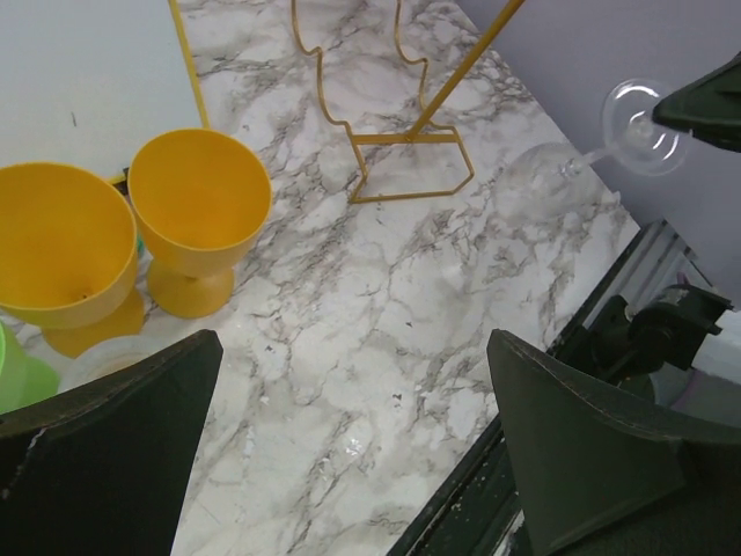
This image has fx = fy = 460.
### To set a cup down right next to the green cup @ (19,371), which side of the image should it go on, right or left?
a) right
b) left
b) left

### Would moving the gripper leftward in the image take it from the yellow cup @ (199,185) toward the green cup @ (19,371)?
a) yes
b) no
a) yes

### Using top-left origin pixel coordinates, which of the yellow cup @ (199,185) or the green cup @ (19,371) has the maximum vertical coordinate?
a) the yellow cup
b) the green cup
b) the green cup

